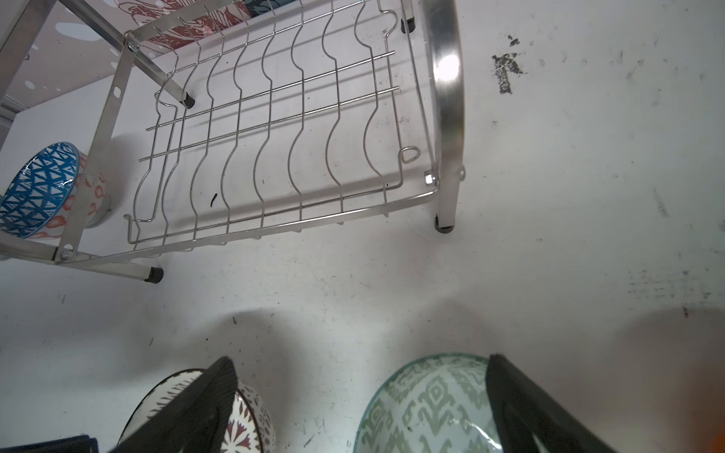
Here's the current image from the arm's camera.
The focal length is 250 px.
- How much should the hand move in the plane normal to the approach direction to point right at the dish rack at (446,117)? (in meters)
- right 0.037 meters, up 0.077 meters
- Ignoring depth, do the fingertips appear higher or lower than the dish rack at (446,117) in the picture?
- lower
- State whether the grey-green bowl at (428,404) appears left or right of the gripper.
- right
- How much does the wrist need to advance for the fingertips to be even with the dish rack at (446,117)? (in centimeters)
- roughly 5.1 centimeters
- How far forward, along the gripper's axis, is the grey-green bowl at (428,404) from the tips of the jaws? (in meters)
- roughly 0.046 meters
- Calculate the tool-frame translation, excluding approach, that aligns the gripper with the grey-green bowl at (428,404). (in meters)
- right 0.049 meters, down 0.104 meters
